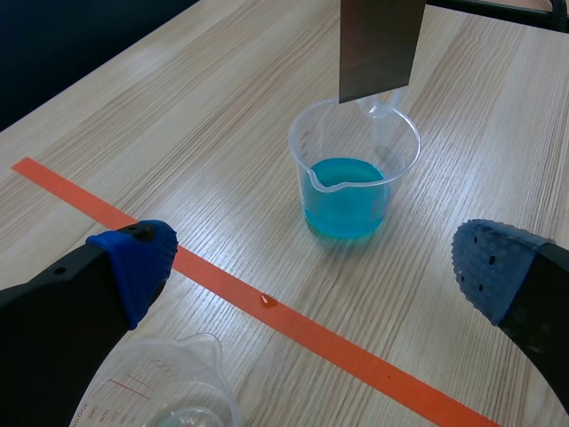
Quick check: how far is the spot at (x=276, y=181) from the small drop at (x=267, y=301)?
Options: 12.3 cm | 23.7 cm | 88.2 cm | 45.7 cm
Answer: 12.3 cm
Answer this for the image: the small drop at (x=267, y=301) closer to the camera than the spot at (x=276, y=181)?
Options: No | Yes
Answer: Yes
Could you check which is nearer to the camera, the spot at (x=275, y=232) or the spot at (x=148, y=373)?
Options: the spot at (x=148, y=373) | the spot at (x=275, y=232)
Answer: the spot at (x=148, y=373)
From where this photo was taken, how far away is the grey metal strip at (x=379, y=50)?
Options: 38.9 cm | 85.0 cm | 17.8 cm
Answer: 17.8 cm
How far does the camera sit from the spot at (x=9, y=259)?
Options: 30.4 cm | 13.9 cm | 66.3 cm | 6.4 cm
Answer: 30.4 cm
